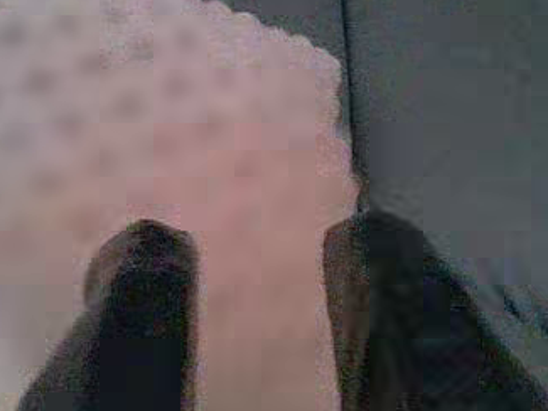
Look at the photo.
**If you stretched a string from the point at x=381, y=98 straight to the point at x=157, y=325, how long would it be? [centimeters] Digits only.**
33

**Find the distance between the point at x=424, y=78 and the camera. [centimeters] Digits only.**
40

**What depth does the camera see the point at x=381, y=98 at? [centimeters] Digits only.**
38

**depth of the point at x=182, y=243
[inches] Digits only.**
4

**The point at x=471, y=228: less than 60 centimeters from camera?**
Yep.

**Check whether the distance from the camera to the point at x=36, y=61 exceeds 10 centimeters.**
Yep.

